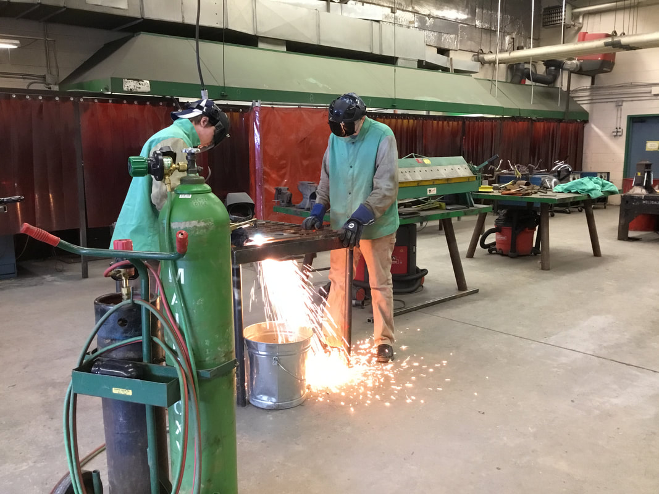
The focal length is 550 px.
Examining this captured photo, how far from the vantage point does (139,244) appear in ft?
8.05

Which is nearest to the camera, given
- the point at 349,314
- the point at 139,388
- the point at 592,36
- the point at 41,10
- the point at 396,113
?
the point at 139,388

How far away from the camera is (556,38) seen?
43.5ft

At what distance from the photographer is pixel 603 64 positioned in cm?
1205

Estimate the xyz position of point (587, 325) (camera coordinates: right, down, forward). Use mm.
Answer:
(1945, 595, 4160)

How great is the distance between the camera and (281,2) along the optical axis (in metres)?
7.70

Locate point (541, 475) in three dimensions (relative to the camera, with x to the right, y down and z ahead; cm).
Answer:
(87, 94, 227)

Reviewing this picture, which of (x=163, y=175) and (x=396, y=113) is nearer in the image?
(x=163, y=175)

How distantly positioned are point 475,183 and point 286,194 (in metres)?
1.82

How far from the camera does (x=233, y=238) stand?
2629mm

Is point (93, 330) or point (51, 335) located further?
point (51, 335)

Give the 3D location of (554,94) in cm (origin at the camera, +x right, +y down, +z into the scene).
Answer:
(521, -353, 1277)

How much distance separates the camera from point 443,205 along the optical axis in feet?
16.3

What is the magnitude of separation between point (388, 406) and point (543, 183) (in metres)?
5.15

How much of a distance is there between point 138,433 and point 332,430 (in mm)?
1203

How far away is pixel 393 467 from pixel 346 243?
1245 mm

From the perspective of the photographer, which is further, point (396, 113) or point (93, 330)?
point (396, 113)

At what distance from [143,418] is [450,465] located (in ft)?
4.42

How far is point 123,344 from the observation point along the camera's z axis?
1565 millimetres

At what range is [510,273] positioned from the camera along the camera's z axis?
5.87 m

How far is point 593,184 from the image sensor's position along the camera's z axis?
21.5 feet

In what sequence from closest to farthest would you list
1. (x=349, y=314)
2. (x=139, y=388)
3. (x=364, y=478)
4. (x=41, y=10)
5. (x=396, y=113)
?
1. (x=139, y=388)
2. (x=364, y=478)
3. (x=349, y=314)
4. (x=41, y=10)
5. (x=396, y=113)

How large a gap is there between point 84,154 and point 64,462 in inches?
177
